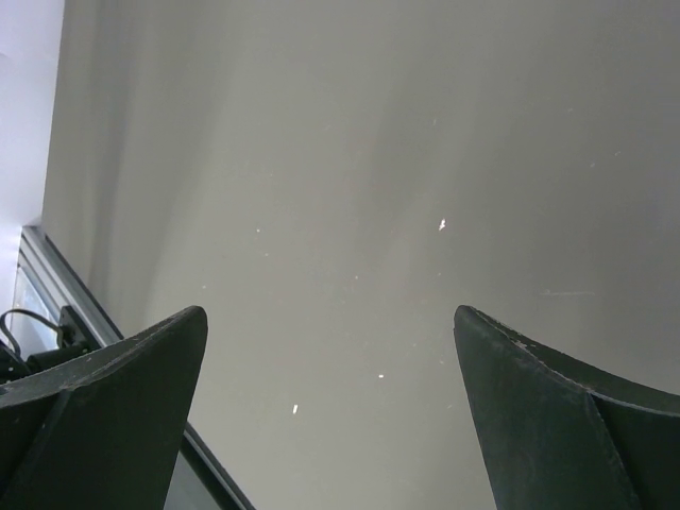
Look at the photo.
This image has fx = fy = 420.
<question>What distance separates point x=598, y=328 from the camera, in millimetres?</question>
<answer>195 mm.</answer>
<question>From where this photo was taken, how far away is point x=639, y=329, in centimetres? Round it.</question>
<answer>19 cm.</answer>
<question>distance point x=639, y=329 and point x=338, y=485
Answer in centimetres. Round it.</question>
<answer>22 cm.</answer>
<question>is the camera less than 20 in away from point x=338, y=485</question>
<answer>Yep.</answer>
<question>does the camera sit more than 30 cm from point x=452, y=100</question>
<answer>Nope.</answer>
